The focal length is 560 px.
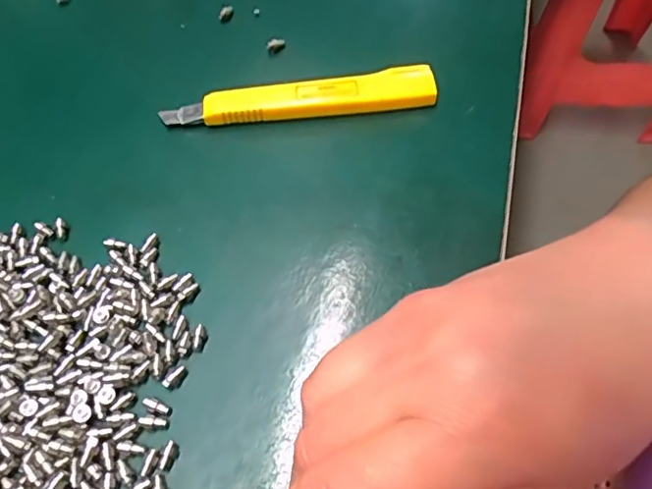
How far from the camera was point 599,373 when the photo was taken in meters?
0.144

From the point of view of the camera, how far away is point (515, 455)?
13.4 centimetres

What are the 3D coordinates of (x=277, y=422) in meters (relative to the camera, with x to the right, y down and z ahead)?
(-0.018, 0.066, 0.208)

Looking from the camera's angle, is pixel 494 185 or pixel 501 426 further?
pixel 494 185

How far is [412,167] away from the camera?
0.266m

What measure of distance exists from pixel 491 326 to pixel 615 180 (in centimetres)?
130.0

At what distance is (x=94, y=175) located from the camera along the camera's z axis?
27.9 centimetres

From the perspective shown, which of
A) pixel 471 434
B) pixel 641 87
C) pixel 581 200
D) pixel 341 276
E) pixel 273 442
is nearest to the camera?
pixel 471 434

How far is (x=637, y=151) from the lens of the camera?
1235 millimetres

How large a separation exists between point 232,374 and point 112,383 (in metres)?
0.044

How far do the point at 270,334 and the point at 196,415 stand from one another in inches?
1.62

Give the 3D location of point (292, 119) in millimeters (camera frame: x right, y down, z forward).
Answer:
(-17, -62, 277)

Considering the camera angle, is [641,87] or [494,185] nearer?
[494,185]

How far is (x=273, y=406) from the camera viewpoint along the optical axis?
211 mm

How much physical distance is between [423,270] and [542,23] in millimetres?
973

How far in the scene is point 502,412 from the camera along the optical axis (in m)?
0.134

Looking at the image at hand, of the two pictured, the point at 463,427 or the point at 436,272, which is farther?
the point at 436,272

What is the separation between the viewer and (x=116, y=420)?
0.680 ft

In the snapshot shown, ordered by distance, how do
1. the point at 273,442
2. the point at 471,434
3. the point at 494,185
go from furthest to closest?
the point at 494,185
the point at 273,442
the point at 471,434

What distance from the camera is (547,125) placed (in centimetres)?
121.5

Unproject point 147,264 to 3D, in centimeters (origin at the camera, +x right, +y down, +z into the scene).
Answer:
(-7.5, 0.9, 23.9)

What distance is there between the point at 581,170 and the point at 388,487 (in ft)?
4.236

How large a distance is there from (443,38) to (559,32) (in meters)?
0.711
